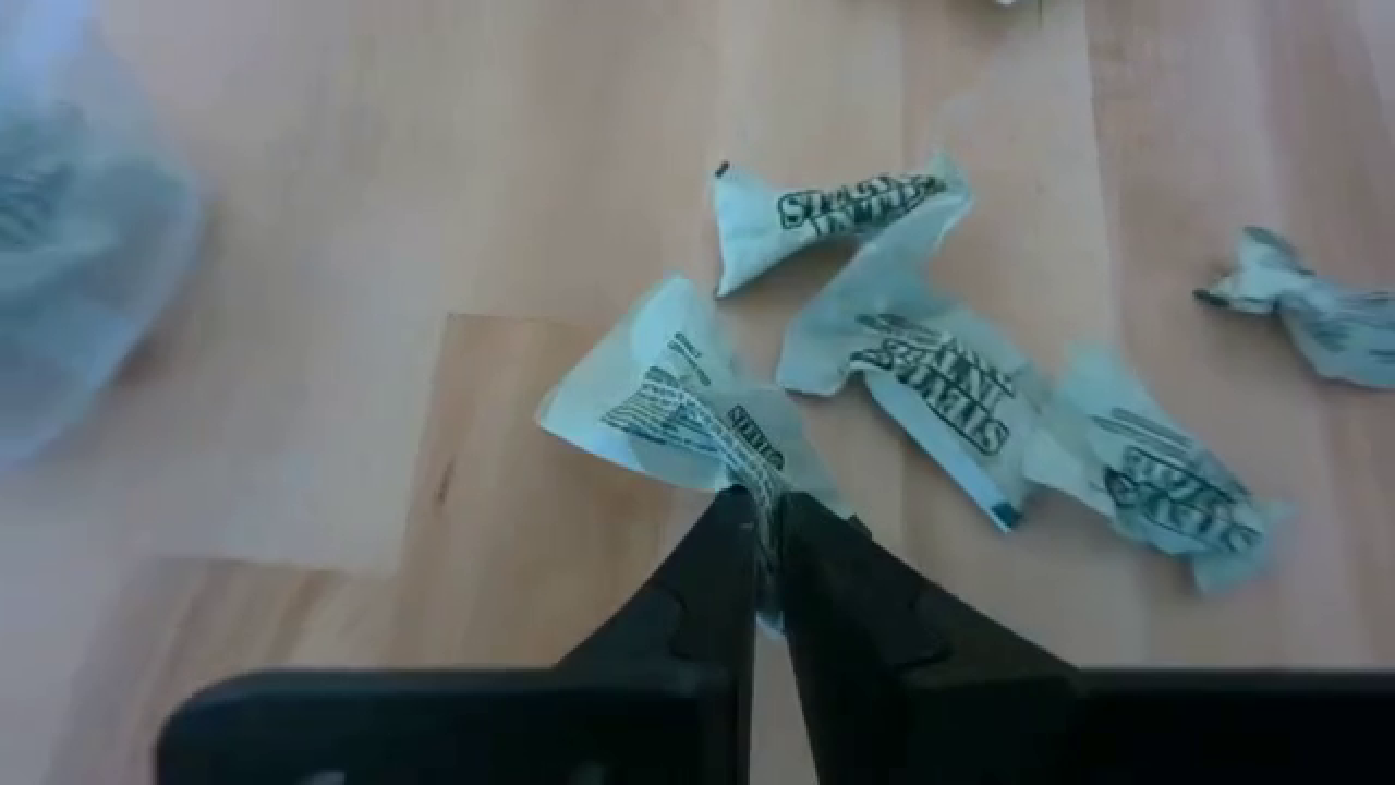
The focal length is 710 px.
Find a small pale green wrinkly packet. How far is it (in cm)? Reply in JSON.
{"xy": [1117, 456], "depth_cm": 12.3}
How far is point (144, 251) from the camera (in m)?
0.122
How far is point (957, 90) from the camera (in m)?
0.157
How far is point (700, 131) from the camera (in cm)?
14.6
